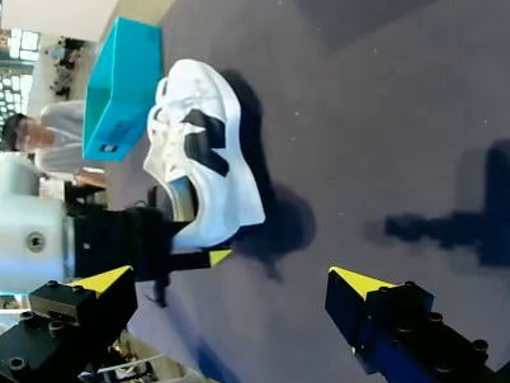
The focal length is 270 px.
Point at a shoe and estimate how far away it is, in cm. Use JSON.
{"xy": [193, 123], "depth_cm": 33.9}
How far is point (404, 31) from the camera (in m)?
0.219
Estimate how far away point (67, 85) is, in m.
6.235
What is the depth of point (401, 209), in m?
0.232
